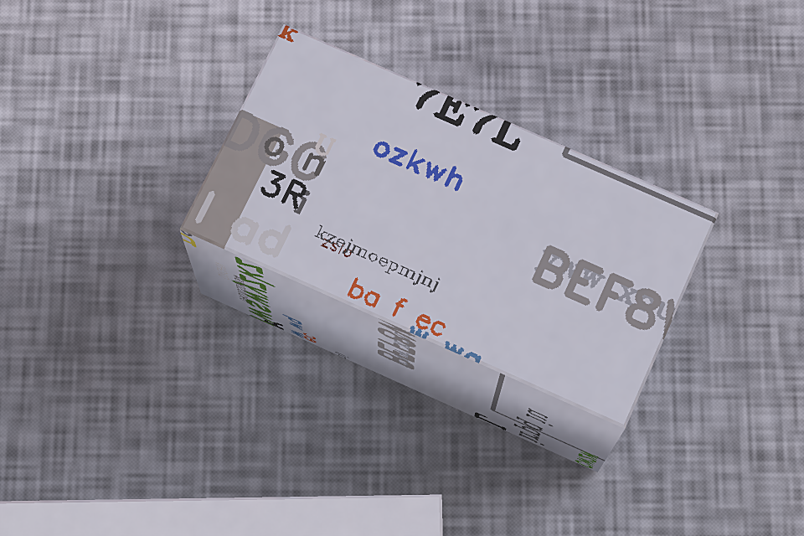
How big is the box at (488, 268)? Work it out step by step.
Actual size ≈ 13.7 cm
Endpoints: (219, 151), (661, 343)
Apparent size = √((661 - 219)² + (343 - 151)²) = 482 px
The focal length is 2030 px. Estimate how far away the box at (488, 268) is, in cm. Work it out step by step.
Distance from the camera = focal length × actual size / apparent size = 2030 × 13.7 / 482 = 57.7 cm
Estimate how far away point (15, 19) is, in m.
0.675
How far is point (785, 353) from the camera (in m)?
0.648
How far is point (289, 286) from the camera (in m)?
0.585
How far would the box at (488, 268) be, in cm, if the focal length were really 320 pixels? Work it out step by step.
Distance from the camera = focal length × actual size / apparent size = 320 × 13.7 / 482 = 9.1 cm
